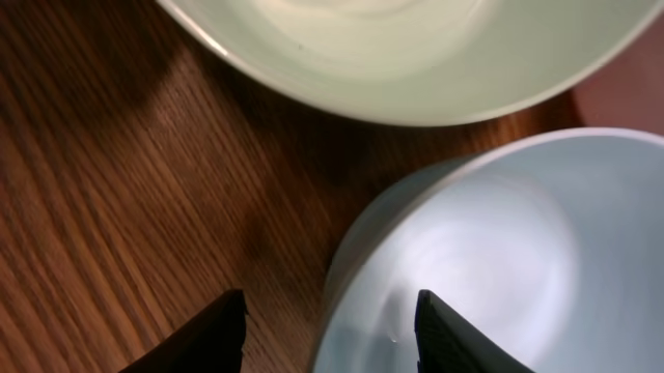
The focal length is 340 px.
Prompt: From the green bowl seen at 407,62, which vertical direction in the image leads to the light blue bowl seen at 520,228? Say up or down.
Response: Down

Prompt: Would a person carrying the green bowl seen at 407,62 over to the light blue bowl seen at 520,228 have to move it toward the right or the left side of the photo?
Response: Right

